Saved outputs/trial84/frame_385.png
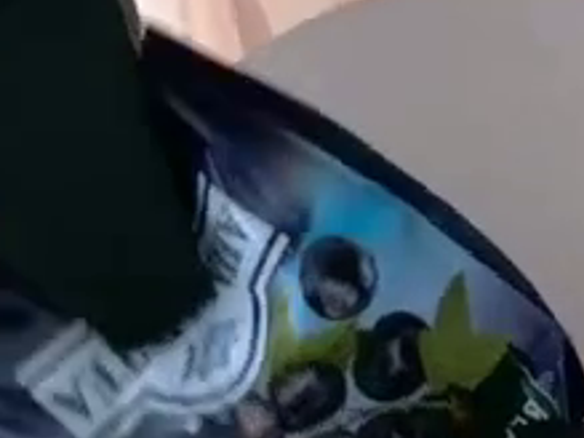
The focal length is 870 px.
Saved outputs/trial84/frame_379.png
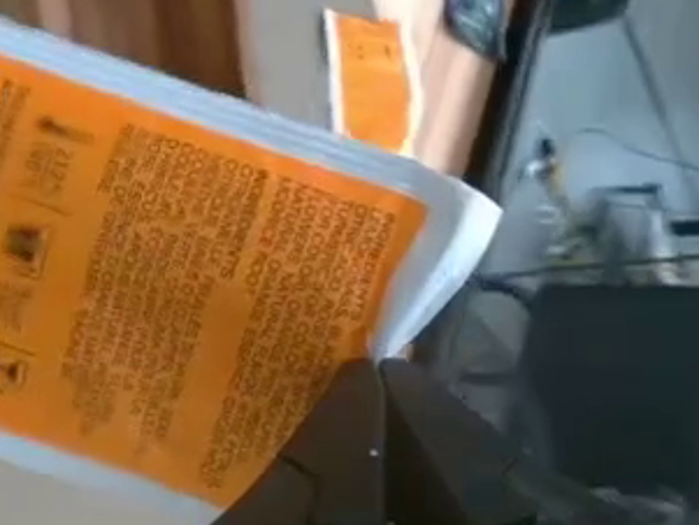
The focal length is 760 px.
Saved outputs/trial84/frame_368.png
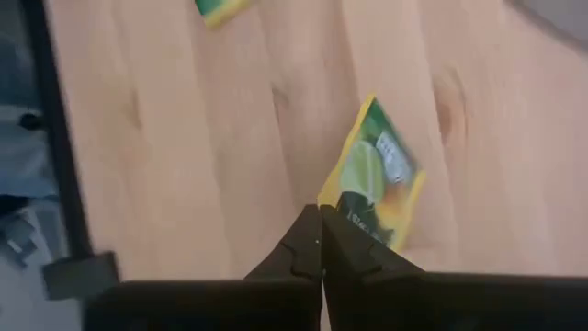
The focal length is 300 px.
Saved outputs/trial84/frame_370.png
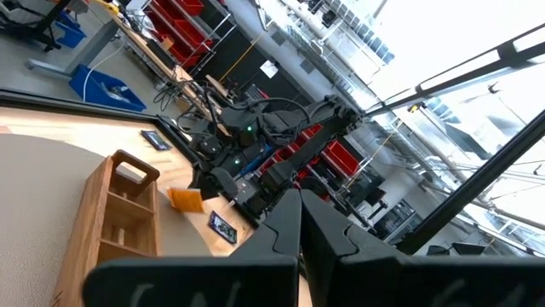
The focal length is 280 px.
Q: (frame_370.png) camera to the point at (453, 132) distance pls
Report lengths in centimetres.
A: roughly 377.4 cm
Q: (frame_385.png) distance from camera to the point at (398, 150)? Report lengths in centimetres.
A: roughly 37.1 cm
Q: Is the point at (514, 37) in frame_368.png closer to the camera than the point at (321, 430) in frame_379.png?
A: nope
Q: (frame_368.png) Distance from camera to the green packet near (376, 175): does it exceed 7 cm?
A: yep
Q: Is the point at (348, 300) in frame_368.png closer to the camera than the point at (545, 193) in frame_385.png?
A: yep
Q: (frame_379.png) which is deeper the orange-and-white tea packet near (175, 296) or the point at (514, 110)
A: the point at (514, 110)
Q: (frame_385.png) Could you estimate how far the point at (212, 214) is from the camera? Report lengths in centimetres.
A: roughly 9.9 cm
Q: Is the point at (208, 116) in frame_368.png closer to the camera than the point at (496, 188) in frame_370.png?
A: yep
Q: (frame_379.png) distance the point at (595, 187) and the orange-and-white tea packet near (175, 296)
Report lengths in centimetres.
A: roughly 302.5 cm
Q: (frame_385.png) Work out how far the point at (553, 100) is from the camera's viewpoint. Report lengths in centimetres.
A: roughly 33.9 cm
